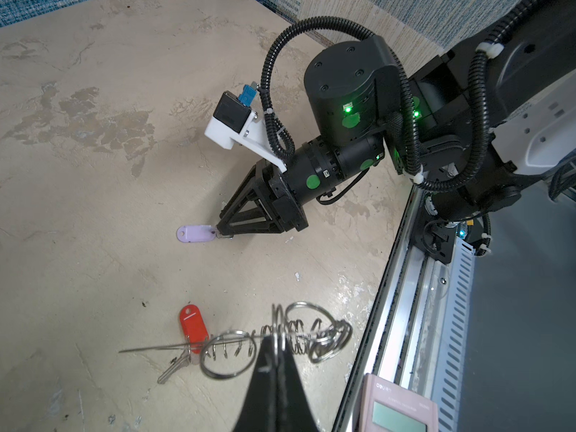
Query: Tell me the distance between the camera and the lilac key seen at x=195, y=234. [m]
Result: 0.309
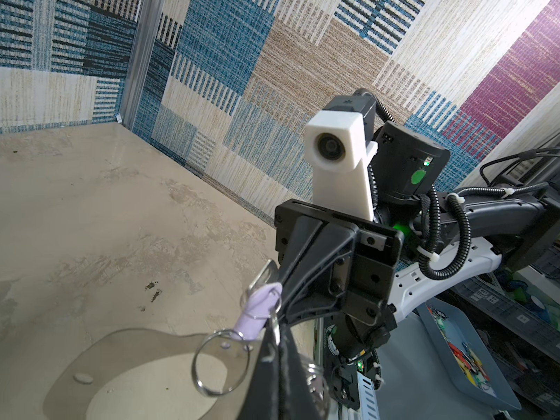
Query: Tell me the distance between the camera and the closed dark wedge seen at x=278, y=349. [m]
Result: 0.081
